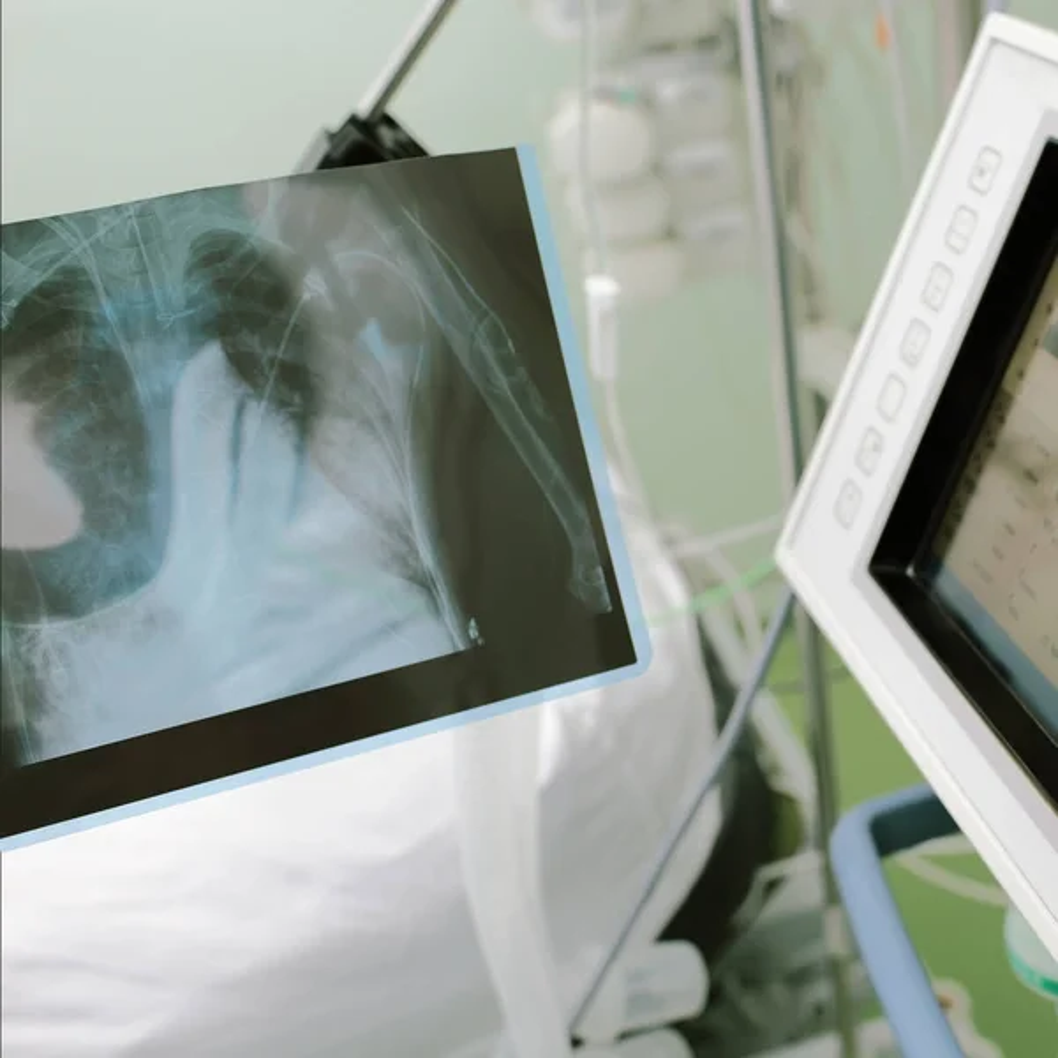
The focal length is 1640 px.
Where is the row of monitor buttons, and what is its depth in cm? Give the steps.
Pixel: (916, 337)
Endpoints: (841, 524), (993, 150)
Size in the image = √((993 − 841)² + (524 − 150)²) = 404 px
Physical size ≈ 17.0 cm
Distance = focal length × physical size ÷ size in the image = 1640 × 17.0 ÷ 404 = 69.0 cm
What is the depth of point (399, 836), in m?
0.977
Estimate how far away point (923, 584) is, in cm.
71.5
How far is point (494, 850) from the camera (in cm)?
78.7
